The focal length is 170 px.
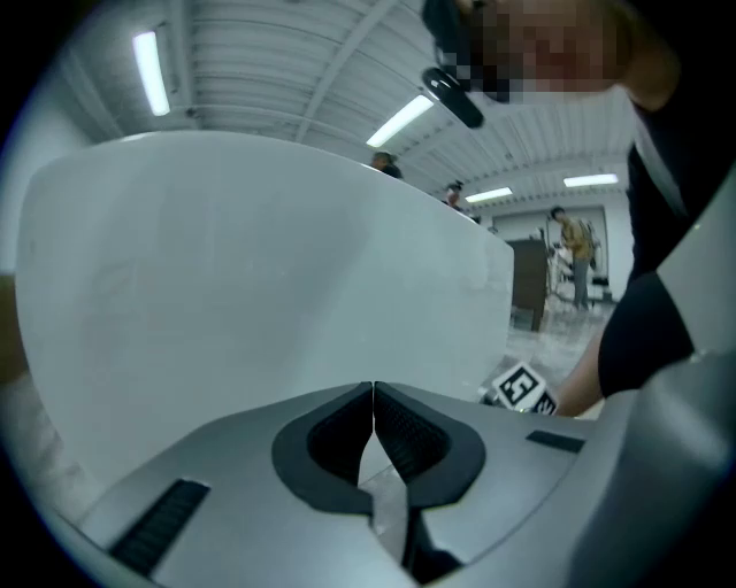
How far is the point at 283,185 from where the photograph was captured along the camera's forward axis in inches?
6.42

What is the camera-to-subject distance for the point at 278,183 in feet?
0.525

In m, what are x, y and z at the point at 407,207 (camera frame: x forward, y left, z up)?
(0.270, -0.063, 0.149)

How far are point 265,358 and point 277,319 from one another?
0.049 meters

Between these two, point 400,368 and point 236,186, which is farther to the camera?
point 400,368

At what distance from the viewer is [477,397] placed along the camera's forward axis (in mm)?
567

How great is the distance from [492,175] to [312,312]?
500.2 cm

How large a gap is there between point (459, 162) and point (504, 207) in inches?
112.09

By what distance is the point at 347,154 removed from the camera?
2921mm

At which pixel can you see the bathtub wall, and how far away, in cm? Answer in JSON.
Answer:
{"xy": [230, 264], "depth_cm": 14.6}

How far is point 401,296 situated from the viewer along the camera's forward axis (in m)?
0.286

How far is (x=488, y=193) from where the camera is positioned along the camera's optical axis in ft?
11.142

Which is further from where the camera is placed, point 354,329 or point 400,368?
point 400,368

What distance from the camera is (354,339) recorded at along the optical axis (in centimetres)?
24.2

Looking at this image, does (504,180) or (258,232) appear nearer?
(258,232)

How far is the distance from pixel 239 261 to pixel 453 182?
5097 mm

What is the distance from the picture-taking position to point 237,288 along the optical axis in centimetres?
15.3

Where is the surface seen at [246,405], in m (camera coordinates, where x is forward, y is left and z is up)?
(0.163, 0.150, -0.135)
